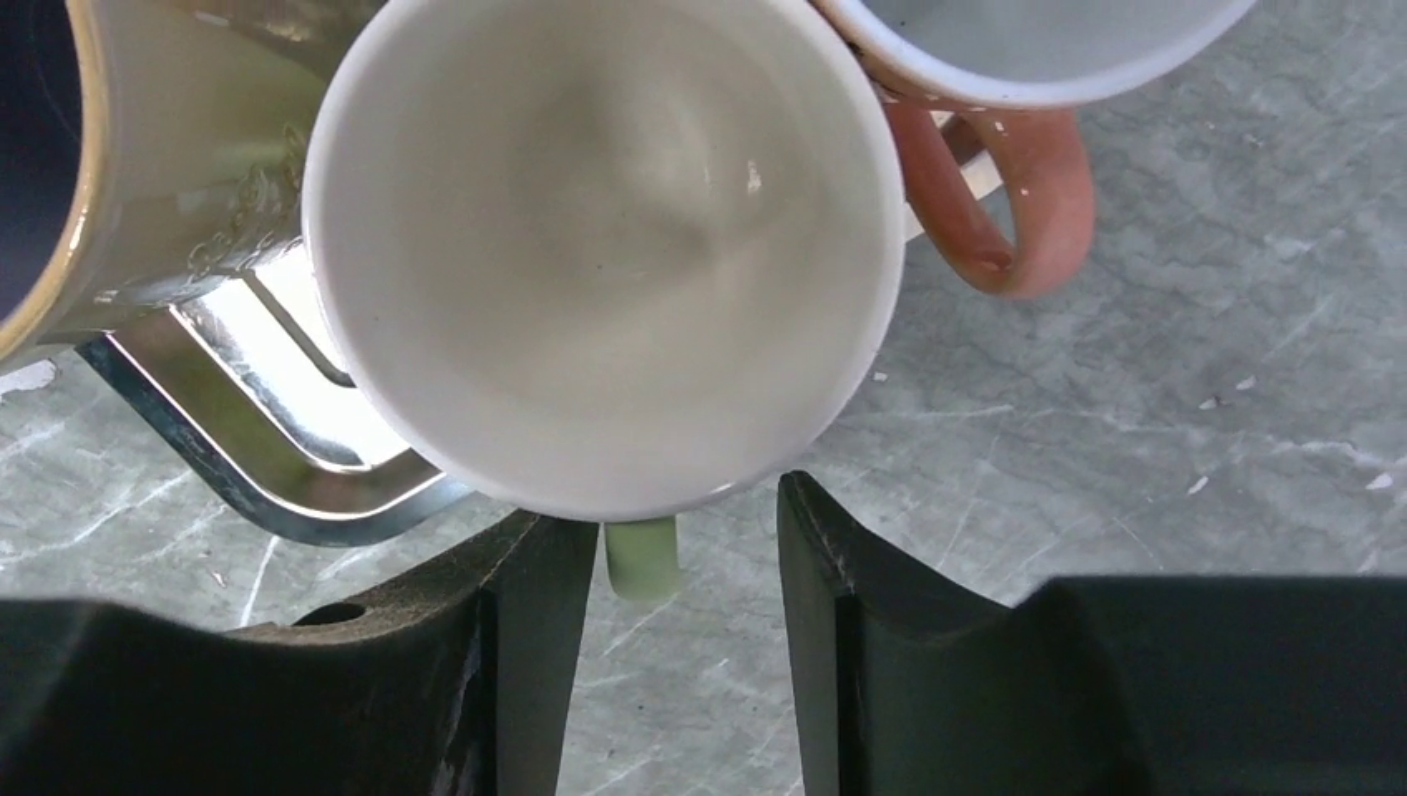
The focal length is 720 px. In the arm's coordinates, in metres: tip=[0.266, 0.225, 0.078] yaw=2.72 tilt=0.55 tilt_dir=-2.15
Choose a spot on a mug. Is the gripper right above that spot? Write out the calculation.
Mug: pixel (603, 191)
Spot straight below the gripper: (676, 380)
Error right in the image ≈ -0.015 m
Error up in the image ≈ 0.059 m
Image right, in the arm's axes = (cos(yaw), sin(yaw)) = (cos(2.72), sin(2.72)) = (-0.912, 0.409)
Image up, in the arm's axes = (-sin(yaw), cos(yaw)) = (-0.409, -0.912)
Move = error right × image right + error up × image up = -0.015 × (-0.912, 0.409) + 0.059 × (-0.409, -0.912) = (-0.010, -0.060) m
Target = tip + move = (0.266, 0.225) + (-0.010, -0.060) = (0.256, 0.165) m
Distance to move = √((-0.010)² + (-0.060)²) = 0.061 m
Lined up (within 0.02 m)? 0.061 ≥ 0.02, so no
